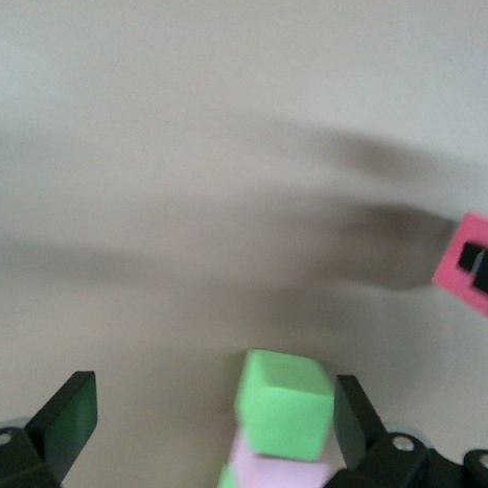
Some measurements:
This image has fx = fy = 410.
Which ways, and how much each, should the gripper shift so its fingertips land on the pink block at (x=257, y=471), in centimeters?
Answer: Travel 2.3 centimetres right, 13.1 centimetres down and 14.0 centimetres forward.
Sighting down the gripper, is the green block at (x=285, y=391) within 4 centimetres of that line? Write 1 for yes and 0 for no.
Answer: 0
Along the approach direction, how far must the gripper still advance to reach the green block at (x=285, y=391), in centimeters?
Answer: 13.1 centimetres along the approach axis.
